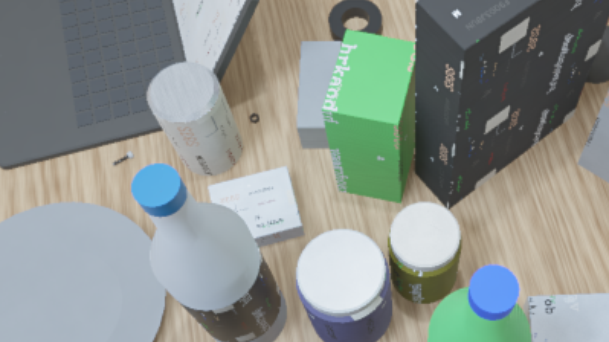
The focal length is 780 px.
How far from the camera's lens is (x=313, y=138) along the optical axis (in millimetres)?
827

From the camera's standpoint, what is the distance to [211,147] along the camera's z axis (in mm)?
795

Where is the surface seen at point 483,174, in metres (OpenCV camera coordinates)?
(0.184, 0.004, 0.782)

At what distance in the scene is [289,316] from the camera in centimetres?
77.2

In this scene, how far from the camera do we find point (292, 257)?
0.799 metres

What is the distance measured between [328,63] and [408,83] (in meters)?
0.179

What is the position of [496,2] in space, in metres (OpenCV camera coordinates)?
(0.140, -0.124, 0.554)

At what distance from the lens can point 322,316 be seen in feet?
2.141

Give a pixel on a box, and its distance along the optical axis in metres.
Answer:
(263, 205), 0.798 metres

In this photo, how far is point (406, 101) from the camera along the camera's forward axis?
2.243 feet

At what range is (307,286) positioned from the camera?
64.7 cm

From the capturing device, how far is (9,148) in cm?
88.0
